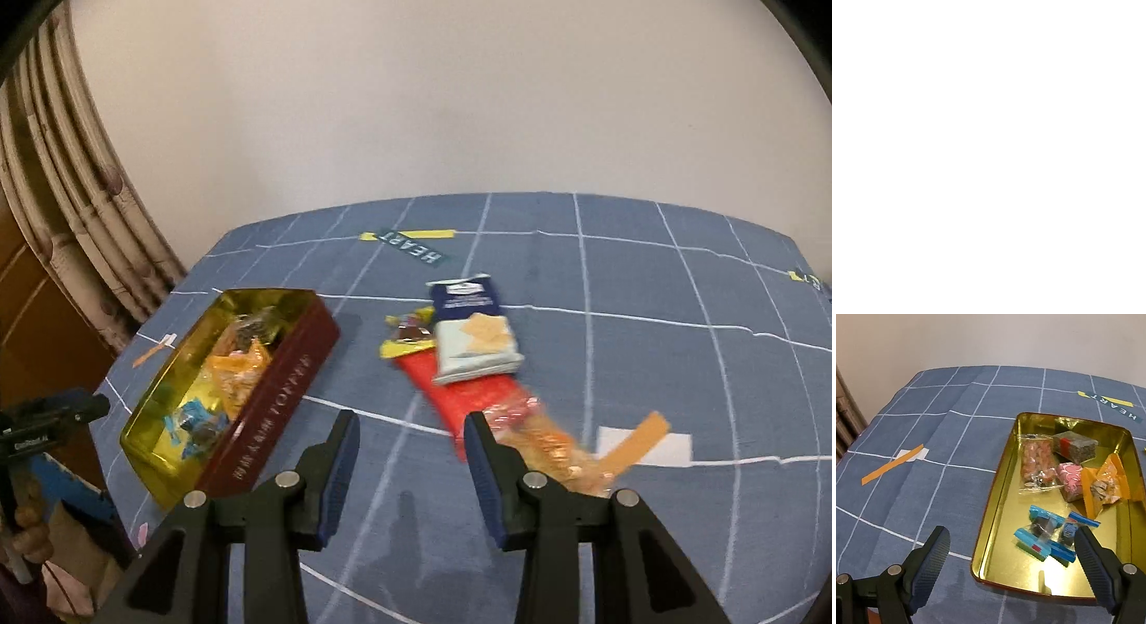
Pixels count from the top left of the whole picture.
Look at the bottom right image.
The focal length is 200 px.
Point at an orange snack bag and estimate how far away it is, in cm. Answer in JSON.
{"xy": [1106, 483], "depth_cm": 22.4}
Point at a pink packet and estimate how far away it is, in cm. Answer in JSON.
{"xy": [1070, 478], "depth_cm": 24.3}
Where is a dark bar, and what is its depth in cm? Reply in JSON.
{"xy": [1075, 448], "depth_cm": 24.8}
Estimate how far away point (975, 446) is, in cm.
32.0
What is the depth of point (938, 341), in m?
0.47
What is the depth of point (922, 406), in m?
0.41
